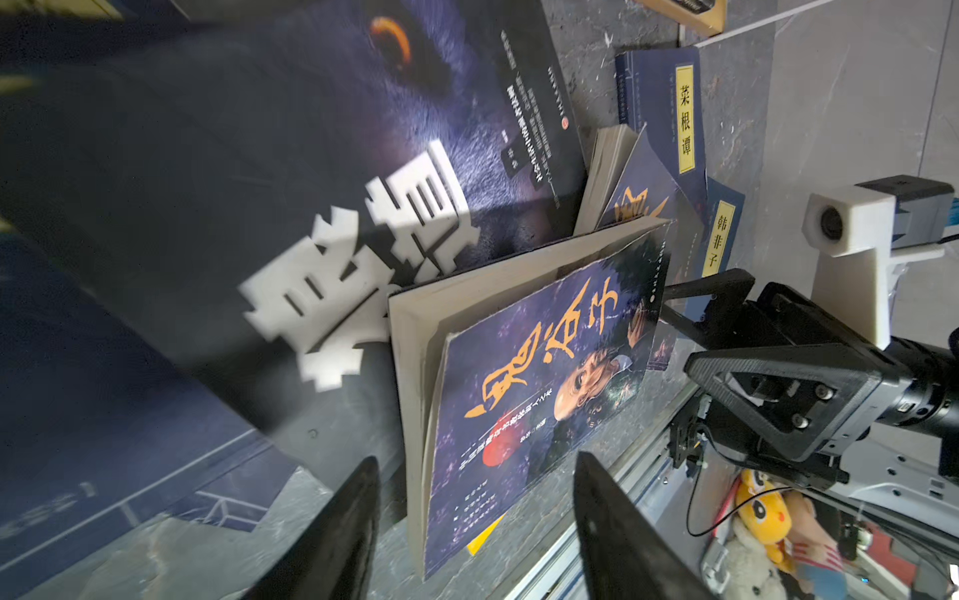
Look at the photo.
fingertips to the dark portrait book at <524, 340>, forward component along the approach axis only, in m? 0.055 m.
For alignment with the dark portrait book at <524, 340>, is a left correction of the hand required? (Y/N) N.
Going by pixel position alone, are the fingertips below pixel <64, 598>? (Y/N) N.
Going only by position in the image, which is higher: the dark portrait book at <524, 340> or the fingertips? The dark portrait book at <524, 340>.
